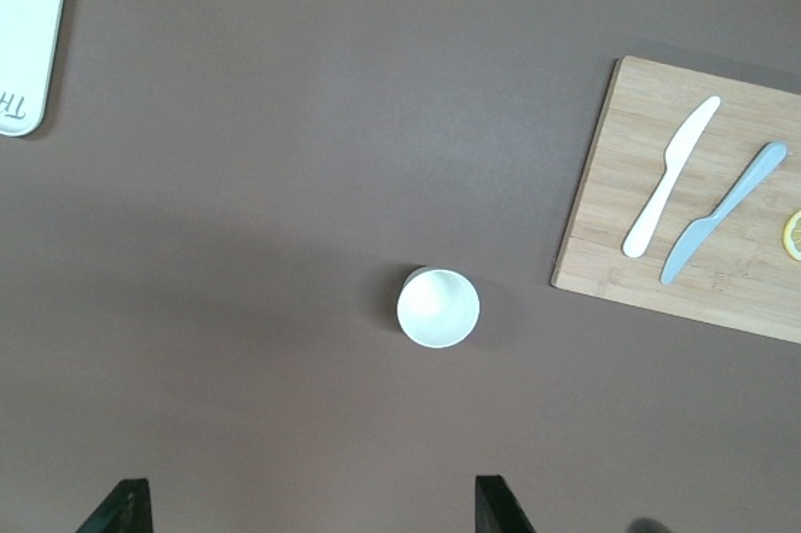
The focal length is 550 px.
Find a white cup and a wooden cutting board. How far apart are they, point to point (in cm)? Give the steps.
White cup: at (438, 303), depth ≈ 59.4 cm
Wooden cutting board: at (739, 282), depth ≈ 57.4 cm
Offset in the image plane ≈ 31.5 cm
Depth offset = 59.4 - 57.4 = 2.0 cm
Total distance = sqrt(offset in the image plane^2 + depth offset^2) = sqrt(31.5^2 + 2.0^2) = 31.6 cm
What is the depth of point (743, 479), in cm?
63.0
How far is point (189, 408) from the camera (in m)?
0.635
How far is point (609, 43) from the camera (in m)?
0.546
